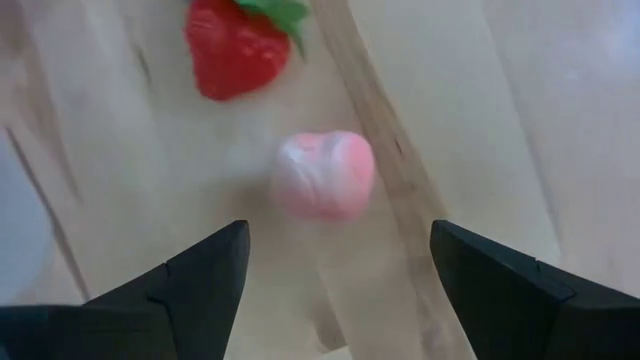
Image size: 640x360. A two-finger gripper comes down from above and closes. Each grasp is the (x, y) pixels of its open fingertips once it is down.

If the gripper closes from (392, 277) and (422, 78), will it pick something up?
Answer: No

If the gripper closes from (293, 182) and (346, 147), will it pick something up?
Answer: No

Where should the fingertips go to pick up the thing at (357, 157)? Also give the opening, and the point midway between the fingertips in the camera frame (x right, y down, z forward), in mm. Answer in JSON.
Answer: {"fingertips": [[247, 174], [397, 171]], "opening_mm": 53, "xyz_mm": [2, -3, 115]}

